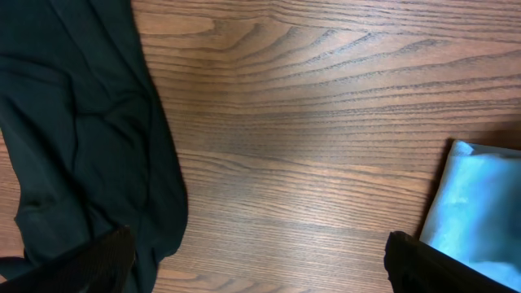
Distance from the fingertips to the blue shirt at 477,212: 256 millimeters.
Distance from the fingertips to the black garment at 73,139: 251 millimeters.
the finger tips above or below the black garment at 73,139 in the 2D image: Below.
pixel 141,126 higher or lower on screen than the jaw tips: Higher.
